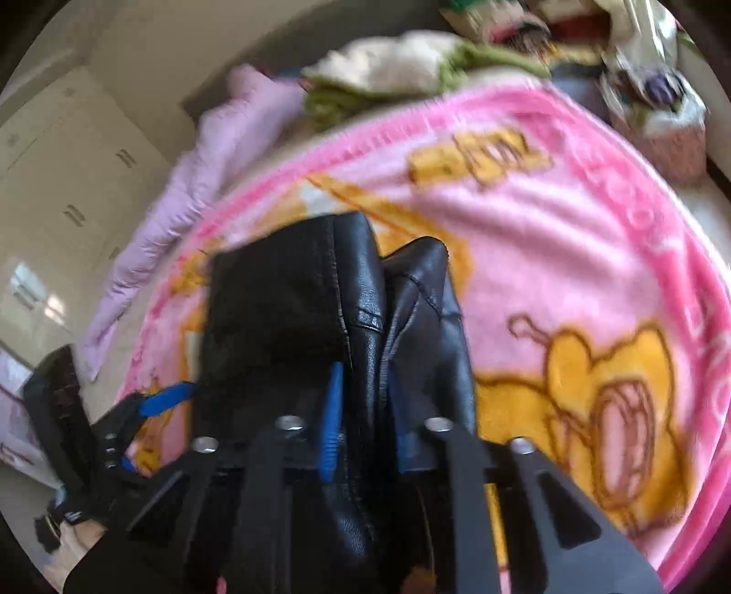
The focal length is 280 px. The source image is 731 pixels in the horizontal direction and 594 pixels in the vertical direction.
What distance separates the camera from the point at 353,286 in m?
0.14

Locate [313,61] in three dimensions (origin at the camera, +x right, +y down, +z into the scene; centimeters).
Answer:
(-32.2, -153.3, 130.7)

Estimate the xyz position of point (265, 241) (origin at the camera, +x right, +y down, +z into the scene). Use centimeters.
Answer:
(-6.6, -3.9, 17.8)

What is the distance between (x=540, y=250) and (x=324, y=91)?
0.80 metres

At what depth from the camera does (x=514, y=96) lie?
395 millimetres

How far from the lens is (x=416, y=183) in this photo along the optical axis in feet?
1.15

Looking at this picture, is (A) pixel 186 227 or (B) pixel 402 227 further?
(A) pixel 186 227

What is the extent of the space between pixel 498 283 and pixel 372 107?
747mm

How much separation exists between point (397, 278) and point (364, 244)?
0.03 m

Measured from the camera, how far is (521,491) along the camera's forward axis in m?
0.05

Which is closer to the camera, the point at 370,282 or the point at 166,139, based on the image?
the point at 370,282

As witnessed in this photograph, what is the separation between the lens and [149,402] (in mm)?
183

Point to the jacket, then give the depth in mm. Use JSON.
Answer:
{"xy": [320, 310], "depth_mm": 138}

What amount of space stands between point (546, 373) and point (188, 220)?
1063mm

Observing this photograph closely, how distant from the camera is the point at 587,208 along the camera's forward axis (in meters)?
0.20

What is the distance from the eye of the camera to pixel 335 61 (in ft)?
2.06

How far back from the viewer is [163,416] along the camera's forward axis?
33.0 cm

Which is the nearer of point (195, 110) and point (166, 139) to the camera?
point (195, 110)
